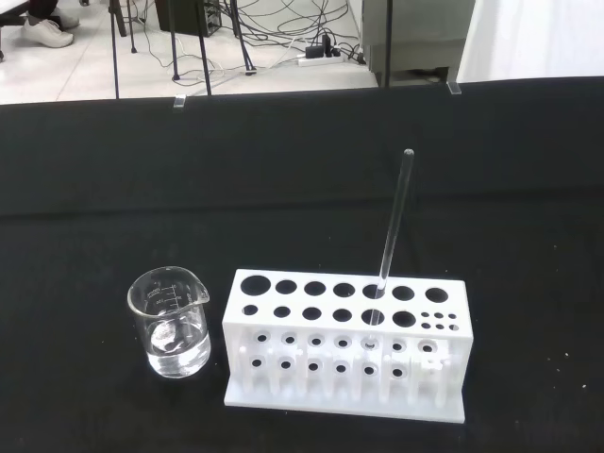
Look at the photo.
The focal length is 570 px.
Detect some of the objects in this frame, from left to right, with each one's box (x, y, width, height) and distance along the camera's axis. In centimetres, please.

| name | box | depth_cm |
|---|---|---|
| white shoe | [23, 20, 51, 28] | 303.1 |
| white shoe | [51, 8, 28, 21] | 319.6 |
| glass beaker | [127, 266, 83, 112] | 60.1 |
| white test tube rack | [223, 270, 250, 153] | 54.2 |
| white power strip | [298, 54, 46, 12] | 281.7 |
| gray metal cabinet | [362, 0, 113, 73] | 222.3 |

